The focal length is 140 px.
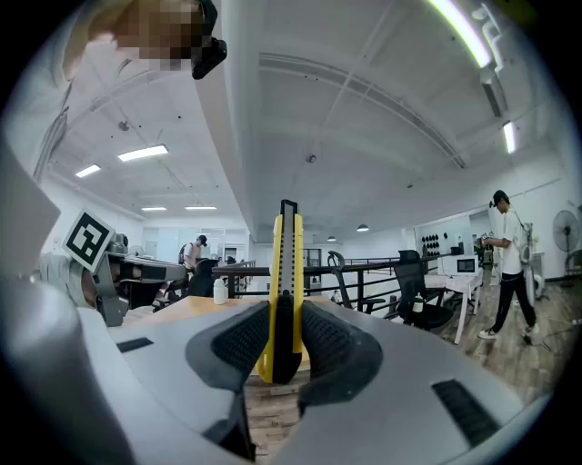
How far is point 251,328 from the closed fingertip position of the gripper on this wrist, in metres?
0.04

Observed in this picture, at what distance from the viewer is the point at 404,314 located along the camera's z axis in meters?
1.16

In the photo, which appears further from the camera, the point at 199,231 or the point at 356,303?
the point at 199,231

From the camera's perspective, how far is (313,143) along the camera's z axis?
8.431 ft

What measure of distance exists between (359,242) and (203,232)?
6944mm

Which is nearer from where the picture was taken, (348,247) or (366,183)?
(366,183)

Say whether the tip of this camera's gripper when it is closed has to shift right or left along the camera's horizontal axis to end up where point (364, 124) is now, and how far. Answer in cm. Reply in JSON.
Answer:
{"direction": "right", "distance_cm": 143.1}

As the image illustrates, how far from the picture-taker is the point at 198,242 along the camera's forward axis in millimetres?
2693

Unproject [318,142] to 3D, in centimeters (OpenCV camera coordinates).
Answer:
(63.6, -192.9, 250.3)

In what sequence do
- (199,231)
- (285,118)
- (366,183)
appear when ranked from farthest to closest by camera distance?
(199,231) → (366,183) → (285,118)

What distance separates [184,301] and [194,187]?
4.44 metres

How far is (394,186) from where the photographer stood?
3.72 metres

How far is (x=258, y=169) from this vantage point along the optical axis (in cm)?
334.6

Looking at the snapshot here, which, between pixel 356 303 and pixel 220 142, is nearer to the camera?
pixel 220 142

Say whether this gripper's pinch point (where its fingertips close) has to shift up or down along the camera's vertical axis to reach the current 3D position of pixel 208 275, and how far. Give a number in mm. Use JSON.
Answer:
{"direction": "down", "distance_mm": 348}

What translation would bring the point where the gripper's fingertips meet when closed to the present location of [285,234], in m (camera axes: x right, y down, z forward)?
(0.004, -0.053, 0.016)

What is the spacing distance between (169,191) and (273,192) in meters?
3.73

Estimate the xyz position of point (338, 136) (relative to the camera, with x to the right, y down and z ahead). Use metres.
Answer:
(1.017, -1.975, 2.324)

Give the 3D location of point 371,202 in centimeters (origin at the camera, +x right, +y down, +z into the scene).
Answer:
(328.9, -125.1, 486.1)

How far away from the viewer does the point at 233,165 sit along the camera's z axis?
1.45m

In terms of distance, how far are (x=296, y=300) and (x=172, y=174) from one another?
492.0 cm

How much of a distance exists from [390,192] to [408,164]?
1468 mm

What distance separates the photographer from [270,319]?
0.318 ft

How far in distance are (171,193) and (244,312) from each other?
19.614ft

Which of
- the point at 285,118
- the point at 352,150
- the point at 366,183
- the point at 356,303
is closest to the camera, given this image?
the point at 356,303

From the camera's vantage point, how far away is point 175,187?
3716 millimetres

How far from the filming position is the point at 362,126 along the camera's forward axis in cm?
201.2
